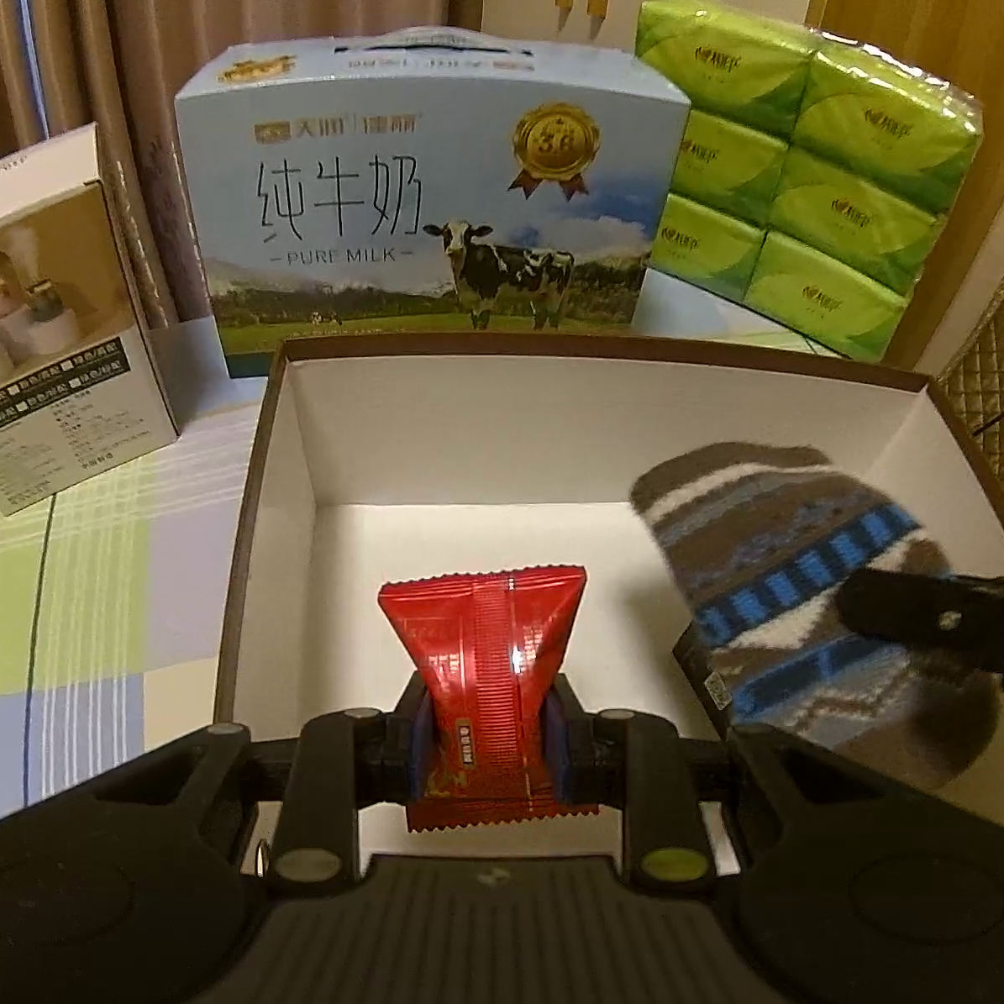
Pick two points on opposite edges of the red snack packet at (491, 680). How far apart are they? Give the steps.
Real size ≈ 5.6 cm
Edge pixels: (480, 574), (507, 820)
Apparent size = sqrt((507 - 480)^2 + (820 - 574)^2) = 247 px
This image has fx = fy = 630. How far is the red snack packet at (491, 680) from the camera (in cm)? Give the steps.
Distance from the camera = focal length * real size / apparent size = 630 * 5.6 / 247 = 14.3 cm
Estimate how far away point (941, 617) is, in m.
0.128
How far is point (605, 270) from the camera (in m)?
0.356
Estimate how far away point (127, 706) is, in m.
0.260
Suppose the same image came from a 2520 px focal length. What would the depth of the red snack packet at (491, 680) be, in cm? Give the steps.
Distance from the camera = focal length * real size / apparent size = 2520 * 5.6 / 247 = 57.1 cm
